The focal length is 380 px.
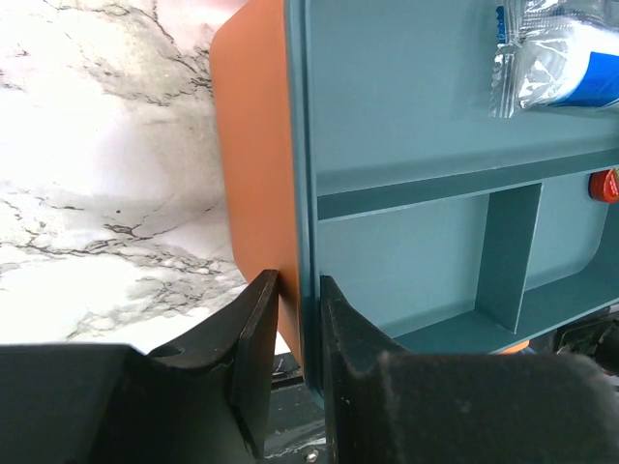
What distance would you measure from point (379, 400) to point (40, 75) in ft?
0.690

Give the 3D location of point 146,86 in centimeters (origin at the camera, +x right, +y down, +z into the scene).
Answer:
(-8.5, -7.7, 19.3)

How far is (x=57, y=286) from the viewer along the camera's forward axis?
0.203 metres

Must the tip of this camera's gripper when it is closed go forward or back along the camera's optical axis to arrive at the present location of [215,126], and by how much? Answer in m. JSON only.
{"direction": "forward", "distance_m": 0.064}

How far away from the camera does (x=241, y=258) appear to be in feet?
0.650

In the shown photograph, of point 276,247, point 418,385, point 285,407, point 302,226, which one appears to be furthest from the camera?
point 285,407

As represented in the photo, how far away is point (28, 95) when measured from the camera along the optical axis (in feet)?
0.569

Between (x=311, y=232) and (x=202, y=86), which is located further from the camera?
(x=202, y=86)

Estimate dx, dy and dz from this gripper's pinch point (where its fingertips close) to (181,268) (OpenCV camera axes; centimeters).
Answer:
(-7.3, 0.1, 8.1)

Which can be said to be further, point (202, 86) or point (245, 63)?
point (202, 86)

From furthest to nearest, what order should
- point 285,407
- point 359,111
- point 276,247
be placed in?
point 285,407 > point 359,111 > point 276,247

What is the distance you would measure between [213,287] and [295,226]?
0.143m

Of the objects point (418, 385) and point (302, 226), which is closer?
point (418, 385)

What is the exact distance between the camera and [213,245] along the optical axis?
0.234m

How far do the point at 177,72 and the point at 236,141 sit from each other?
6.7cm

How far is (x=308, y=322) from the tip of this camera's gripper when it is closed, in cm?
2.5

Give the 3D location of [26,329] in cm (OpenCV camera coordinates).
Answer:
(-15.5, 5.0, 20.3)

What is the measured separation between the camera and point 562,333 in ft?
1.478

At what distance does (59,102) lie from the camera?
0.179 metres

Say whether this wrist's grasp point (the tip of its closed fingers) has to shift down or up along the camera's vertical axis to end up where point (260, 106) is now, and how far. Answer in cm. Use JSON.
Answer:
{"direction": "up", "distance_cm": 6.2}

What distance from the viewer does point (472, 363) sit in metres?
0.033

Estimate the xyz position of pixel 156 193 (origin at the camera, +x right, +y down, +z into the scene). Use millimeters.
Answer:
(-87, -24, 211)

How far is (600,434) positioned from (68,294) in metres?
0.238

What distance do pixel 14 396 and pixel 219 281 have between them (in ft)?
0.710

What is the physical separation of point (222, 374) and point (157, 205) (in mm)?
173

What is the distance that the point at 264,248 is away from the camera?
15.4 cm

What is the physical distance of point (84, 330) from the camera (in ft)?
0.711
